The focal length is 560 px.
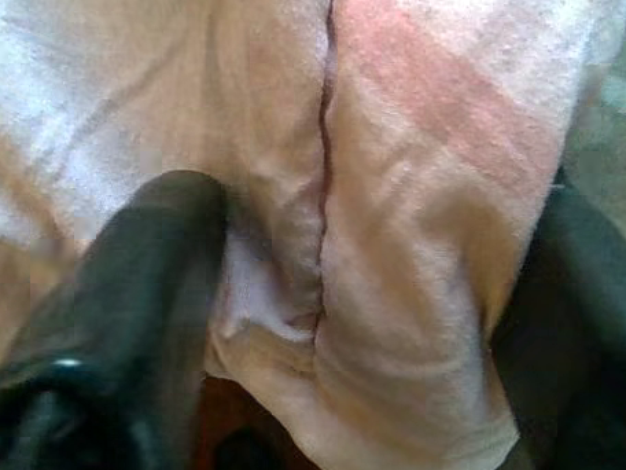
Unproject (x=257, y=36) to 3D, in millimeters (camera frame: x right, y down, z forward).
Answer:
(-8, -28, 77)

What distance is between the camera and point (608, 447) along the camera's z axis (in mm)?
58

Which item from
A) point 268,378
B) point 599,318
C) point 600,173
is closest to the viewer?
point 599,318

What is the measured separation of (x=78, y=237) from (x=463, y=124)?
0.070 m

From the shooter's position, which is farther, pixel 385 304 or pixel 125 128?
pixel 125 128

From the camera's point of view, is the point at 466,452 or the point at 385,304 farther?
the point at 466,452

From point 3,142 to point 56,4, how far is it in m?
0.026

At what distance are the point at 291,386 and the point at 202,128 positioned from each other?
50mm

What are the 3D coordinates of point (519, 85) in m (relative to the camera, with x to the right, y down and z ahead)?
(0.024, -0.017, 0.062)

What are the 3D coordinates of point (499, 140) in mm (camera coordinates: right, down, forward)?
(21, -11, 62)

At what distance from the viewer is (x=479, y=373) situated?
3.09 inches

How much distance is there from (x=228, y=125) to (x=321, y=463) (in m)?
0.066

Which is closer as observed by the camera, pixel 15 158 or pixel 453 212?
pixel 453 212

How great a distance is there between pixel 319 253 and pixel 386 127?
0.083ft

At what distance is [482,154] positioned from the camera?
0.206ft

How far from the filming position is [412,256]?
0.226ft

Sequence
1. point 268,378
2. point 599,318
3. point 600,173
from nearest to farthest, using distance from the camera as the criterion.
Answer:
point 599,318 < point 600,173 < point 268,378

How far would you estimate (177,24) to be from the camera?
92 mm

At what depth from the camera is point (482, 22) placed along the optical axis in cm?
6.2

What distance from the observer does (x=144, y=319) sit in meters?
0.058

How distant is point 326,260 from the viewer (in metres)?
0.083

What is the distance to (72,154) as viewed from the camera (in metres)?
0.096
